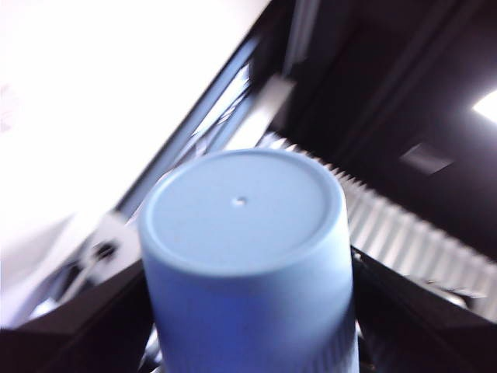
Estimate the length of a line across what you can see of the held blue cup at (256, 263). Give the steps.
Physical size ~ 5.4 cm
Edges: (145, 271), (351, 257)
Size in the image = sqrt((351 - 145)**2 + (271 - 257)**2) = 206 px
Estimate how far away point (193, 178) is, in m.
0.102
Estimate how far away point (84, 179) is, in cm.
113.1
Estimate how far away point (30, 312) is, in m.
1.282
